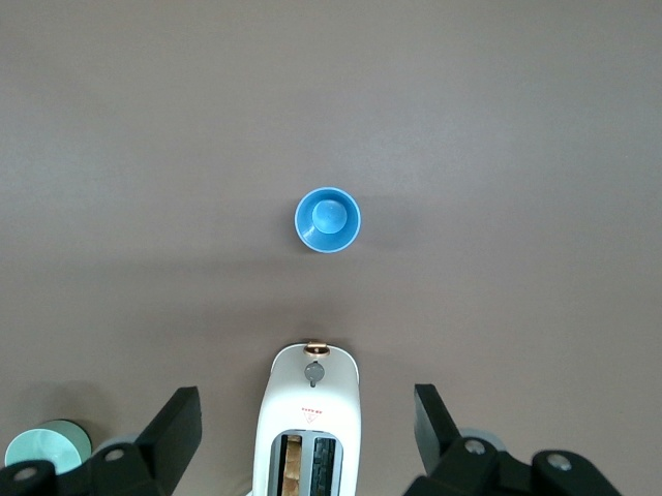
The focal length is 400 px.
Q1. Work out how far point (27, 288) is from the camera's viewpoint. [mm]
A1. That's 638 millimeters.

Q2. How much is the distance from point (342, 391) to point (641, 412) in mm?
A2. Looks like 513 millimeters.

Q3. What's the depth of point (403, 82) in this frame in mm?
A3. It's roughly 582 millimeters from the lens.

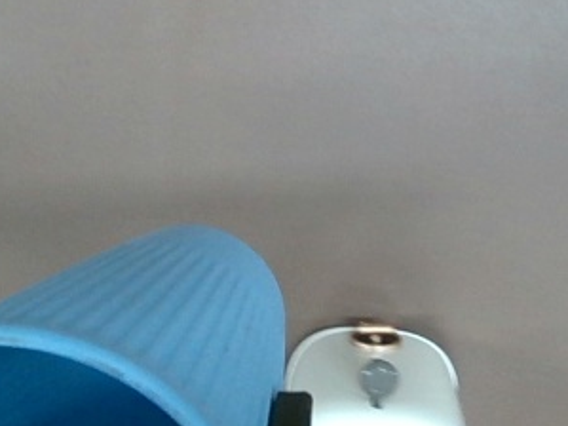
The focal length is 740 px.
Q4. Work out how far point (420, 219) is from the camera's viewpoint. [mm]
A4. That's 590 millimeters.

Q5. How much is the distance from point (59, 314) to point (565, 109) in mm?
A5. Looks like 508 millimeters.

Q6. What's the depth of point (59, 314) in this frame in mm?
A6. It's roughly 130 millimeters from the lens.

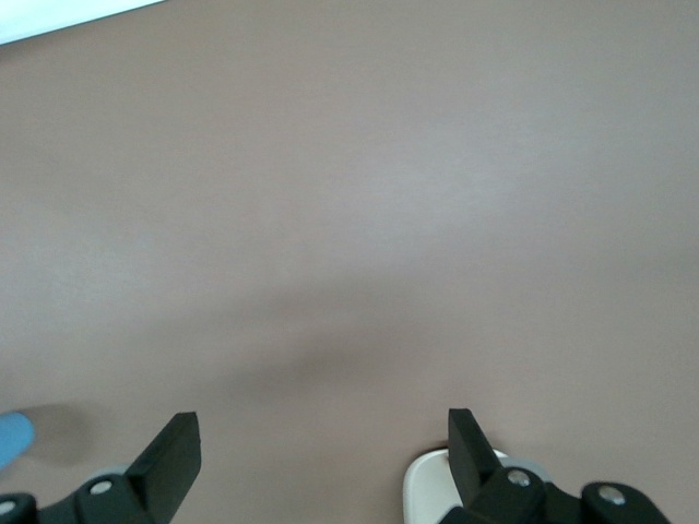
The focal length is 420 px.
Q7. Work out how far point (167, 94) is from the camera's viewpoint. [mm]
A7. That's 520 millimeters.

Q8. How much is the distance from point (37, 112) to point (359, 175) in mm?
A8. Looks like 421 millimeters.

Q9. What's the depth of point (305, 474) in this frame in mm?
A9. It's roughly 548 millimeters from the lens.

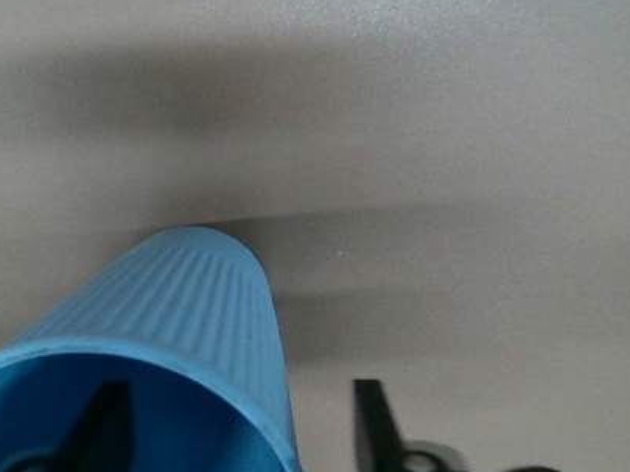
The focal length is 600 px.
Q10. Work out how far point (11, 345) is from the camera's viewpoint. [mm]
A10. That's 120 millimeters.

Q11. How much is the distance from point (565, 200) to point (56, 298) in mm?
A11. Looks like 189 millimeters.

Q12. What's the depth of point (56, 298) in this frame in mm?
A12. It's roughly 225 millimeters from the lens.

